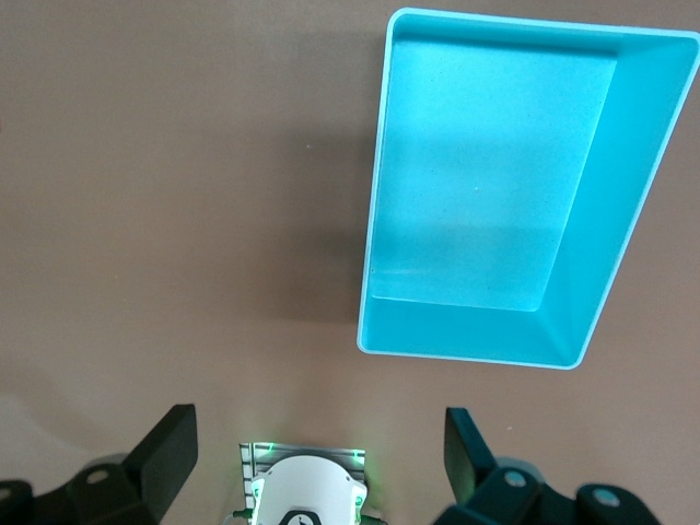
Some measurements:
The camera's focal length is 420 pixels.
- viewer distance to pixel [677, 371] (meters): 0.566
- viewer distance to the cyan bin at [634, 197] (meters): 0.372
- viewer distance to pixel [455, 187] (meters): 0.471
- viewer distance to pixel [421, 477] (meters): 0.676
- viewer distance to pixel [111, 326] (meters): 0.570
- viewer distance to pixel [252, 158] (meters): 0.465
